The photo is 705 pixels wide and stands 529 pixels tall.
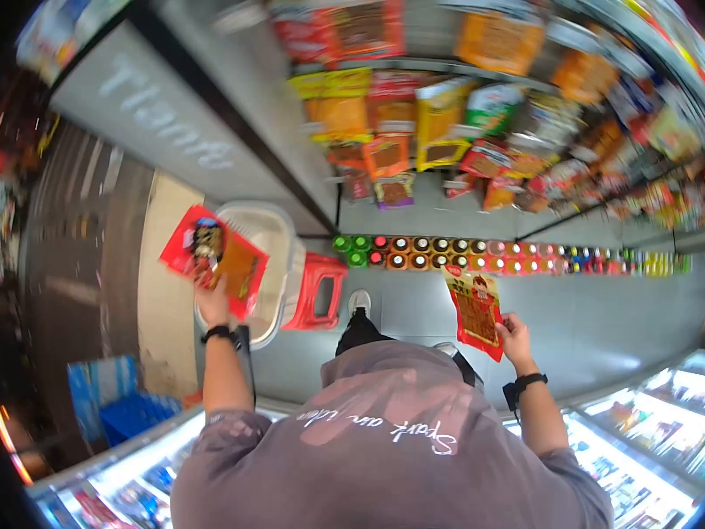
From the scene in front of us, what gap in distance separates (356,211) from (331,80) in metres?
0.750

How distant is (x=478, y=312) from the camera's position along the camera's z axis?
60.2 cm

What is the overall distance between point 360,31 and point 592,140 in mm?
769

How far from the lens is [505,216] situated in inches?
46.07

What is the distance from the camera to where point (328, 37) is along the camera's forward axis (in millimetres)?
387

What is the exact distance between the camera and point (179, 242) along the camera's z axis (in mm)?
507

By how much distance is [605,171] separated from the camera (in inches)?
25.42

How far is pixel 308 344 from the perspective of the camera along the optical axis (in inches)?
62.33

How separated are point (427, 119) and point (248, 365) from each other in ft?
2.384

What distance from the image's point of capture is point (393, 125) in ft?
1.537

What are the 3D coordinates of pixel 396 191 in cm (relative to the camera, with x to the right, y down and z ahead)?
(20.3, -33.6, 120.8)

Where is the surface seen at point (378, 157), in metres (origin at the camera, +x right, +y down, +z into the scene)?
(0.095, -0.398, 0.947)

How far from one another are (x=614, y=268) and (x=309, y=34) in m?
1.938

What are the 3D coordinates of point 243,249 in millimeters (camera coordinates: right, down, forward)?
(-281, -37, 660)

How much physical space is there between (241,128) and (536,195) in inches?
52.30

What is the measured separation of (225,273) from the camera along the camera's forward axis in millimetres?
580

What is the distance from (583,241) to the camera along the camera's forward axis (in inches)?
43.03
